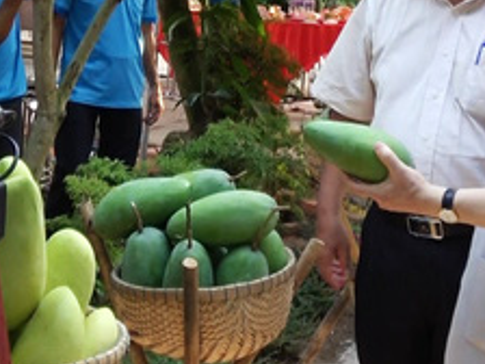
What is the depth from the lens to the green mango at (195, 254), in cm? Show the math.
Edges: (163, 276), (214, 276)
Physical span parallel to the image plane ≈ 8.1 cm
Span in the image = 214 − 163 = 51 px
Focal length ≈ 1040 px
Distance from the camera = focal length × physical span ÷ span in the image = 1040 × 8.1 ÷ 51 = 165.2 cm
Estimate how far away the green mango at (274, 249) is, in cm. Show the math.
Edges: (264, 235), (286, 266)
Physical span parallel to the image plane ≈ 6.2 cm
Span in the image = √((286 − 264)² + (266 − 235)²) = 38 px
Distance from the camera = focal length × physical span ÷ span in the image = 1040 × 6.2 ÷ 38 = 169.7 cm
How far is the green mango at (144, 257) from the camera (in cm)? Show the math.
Edges: (153, 227), (137, 285)
Physical span parallel to the image plane ≈ 9.8 cm
Span in the image = √((153 − 137)² + (285 − 227)²) = 60 px
Distance from the camera = focal length × physical span ÷ span in the image = 1040 × 9.8 ÷ 60 = 169.9 cm
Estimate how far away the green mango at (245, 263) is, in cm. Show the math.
Edges: (215, 270), (269, 270)
Physical span parallel to the image plane ≈ 8.7 cm
Span in the image = 269 − 215 = 54 px
Distance from the camera = focal length × physical span ÷ span in the image = 1040 × 8.7 ÷ 54 = 167.6 cm
